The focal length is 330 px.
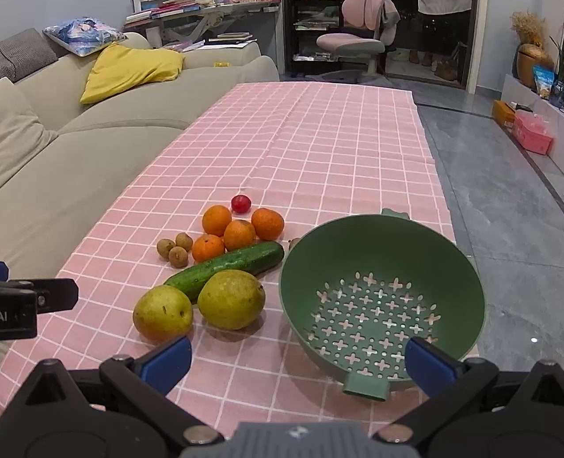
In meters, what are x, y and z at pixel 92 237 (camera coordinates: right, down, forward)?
(-0.322, 0.008, 0.497)

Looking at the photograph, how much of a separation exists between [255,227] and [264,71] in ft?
4.462

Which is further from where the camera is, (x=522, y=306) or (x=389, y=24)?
(x=389, y=24)

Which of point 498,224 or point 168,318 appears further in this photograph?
point 498,224

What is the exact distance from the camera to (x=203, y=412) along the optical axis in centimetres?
27.5

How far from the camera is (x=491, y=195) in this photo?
122.6 centimetres

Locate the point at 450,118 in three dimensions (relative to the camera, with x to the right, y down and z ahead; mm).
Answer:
(1103, -763, 1927)

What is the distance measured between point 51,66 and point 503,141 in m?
2.439

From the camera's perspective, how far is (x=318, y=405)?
27.6 cm

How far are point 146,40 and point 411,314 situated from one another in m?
1.997

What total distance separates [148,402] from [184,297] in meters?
0.278

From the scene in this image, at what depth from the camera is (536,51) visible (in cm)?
159.7

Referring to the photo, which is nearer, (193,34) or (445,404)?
(445,404)

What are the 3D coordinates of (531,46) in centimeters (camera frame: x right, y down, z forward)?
(178.2, -141.1, 163.1)

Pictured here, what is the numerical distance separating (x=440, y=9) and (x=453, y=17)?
16.0 centimetres

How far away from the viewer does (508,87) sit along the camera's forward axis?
2076mm

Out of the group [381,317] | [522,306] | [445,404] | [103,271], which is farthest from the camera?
[522,306]

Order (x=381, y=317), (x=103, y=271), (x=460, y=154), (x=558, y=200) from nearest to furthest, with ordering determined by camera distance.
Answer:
(x=381, y=317), (x=103, y=271), (x=558, y=200), (x=460, y=154)

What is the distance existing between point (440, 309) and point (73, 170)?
82.2 centimetres

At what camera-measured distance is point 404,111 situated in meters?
0.849

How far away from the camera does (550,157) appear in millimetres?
1527

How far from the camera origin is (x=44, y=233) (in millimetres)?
520

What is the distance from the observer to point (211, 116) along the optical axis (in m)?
0.880
